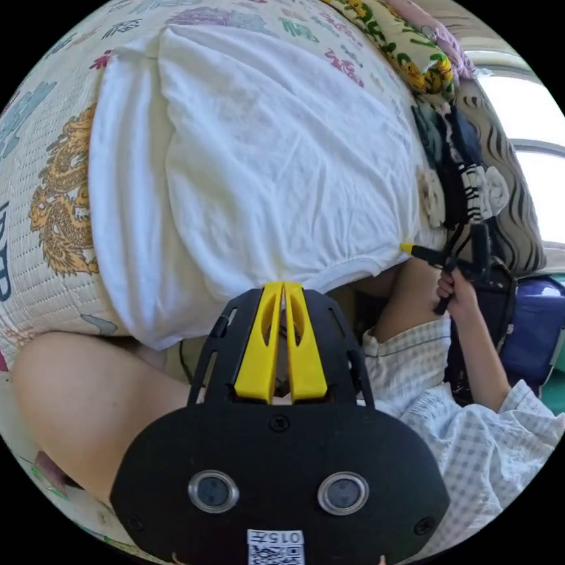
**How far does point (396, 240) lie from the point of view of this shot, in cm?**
37.3 centimetres

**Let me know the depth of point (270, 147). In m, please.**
0.180 metres

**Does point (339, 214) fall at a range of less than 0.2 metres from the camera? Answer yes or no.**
no

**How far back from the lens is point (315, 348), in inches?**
3.0 inches

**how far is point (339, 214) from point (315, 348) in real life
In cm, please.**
22.5 centimetres

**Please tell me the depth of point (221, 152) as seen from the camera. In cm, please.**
15.3 centimetres

